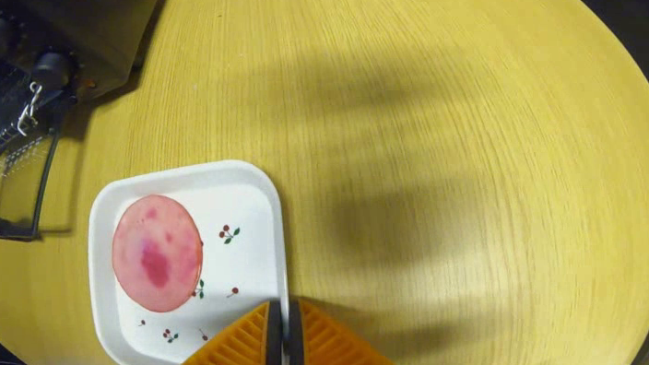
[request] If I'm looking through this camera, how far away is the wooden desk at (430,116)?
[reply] About 16.7 centimeters.
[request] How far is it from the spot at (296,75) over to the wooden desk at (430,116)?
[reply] About 9.2 centimeters.
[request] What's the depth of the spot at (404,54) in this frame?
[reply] About 18.0 centimeters.
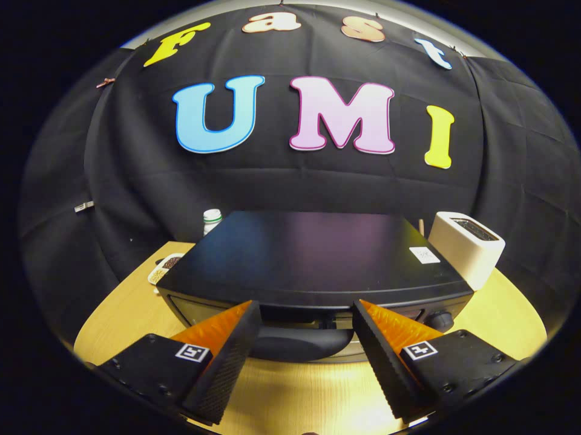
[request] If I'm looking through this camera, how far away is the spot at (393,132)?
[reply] About 56.7 centimeters.
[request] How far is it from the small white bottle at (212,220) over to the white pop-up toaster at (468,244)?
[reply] About 56.5 centimeters.
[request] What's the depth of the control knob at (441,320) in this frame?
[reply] About 12.4 centimeters.
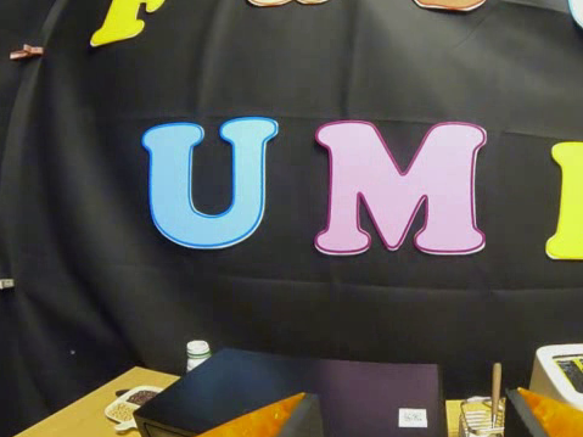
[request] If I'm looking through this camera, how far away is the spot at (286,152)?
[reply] About 85.8 centimeters.
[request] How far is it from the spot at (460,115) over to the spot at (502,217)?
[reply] About 27.6 centimeters.
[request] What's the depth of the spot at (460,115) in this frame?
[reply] About 78.6 centimeters.
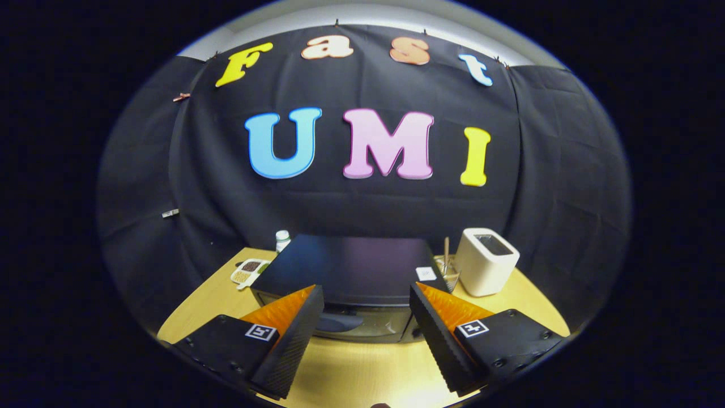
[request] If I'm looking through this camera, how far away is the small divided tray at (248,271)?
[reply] About 49.7 centimeters.
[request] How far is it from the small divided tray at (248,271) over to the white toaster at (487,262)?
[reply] About 70.5 centimeters.
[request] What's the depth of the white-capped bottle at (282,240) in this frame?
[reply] About 52.9 centimeters.
